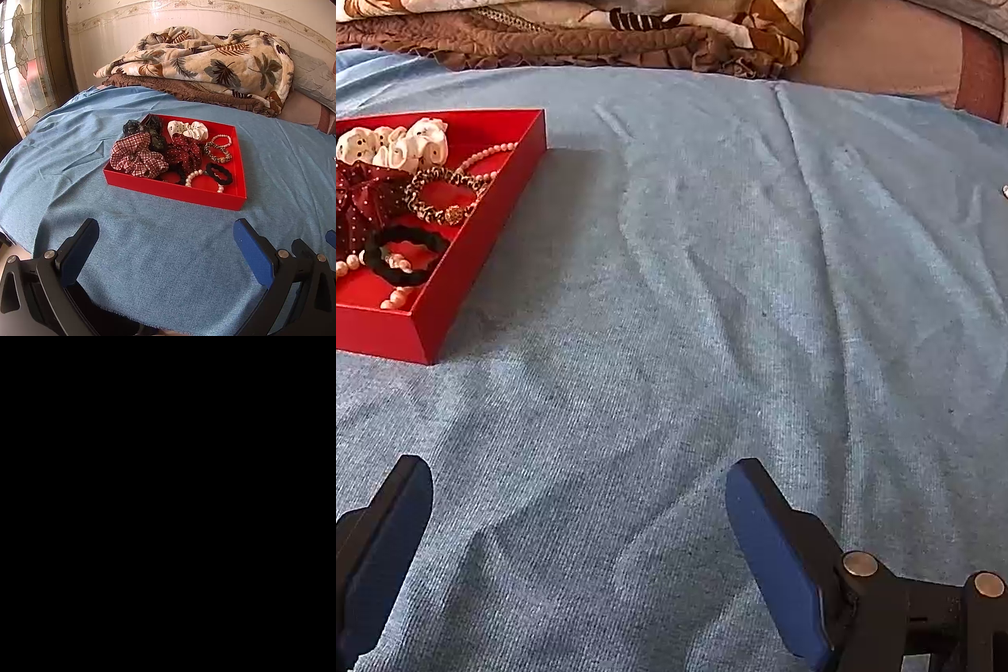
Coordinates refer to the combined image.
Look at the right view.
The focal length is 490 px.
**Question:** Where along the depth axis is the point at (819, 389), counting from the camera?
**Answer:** 22.4 centimetres

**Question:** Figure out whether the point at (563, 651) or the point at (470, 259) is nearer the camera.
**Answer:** the point at (563, 651)

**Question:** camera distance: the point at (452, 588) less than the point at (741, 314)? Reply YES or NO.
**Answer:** YES

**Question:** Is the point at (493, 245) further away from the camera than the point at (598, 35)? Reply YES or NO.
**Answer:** NO

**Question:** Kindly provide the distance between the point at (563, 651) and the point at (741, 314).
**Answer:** 18.2 centimetres

